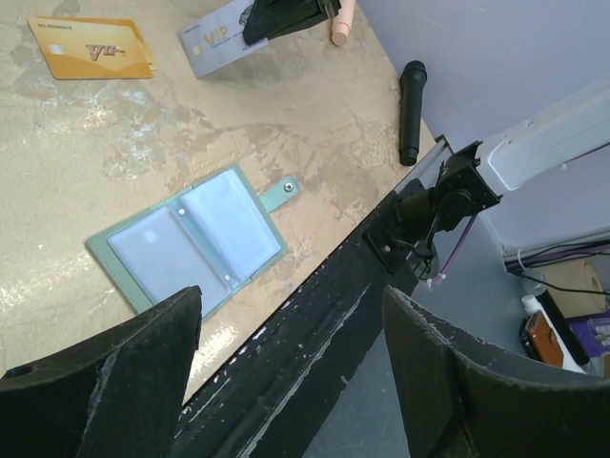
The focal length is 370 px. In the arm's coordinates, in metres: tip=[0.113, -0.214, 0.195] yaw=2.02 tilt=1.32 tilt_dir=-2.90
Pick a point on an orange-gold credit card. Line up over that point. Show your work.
Orange-gold credit card: pixel (79, 50)
Going straight down, the gripper lands at: (143, 339)
Gap right in the picture ≈ -0.093 m
Gap up in the picture ≈ 0.230 m
Picture right, in the arm's axes = (cos(yaw), sin(yaw)) = (cos(2.02), sin(2.02)) = (-0.434, 0.901)
Picture up, in the arm's axes = (-sin(yaw), cos(yaw)) = (-0.901, -0.434)
Move = gap right · picture right + gap up · picture up = -0.093 · (-0.434, 0.901) + 0.230 · (-0.901, -0.434) = (-0.167, -0.184) m
Target = tip + move = (0.113, -0.214) + (-0.167, -0.184) = (-0.054, -0.398) m
Distance to move = √((-0.167)² + (-0.184)²) = 0.248 m
Already lined up (within 0.02 m)? 0.248 ≥ 0.02, so no
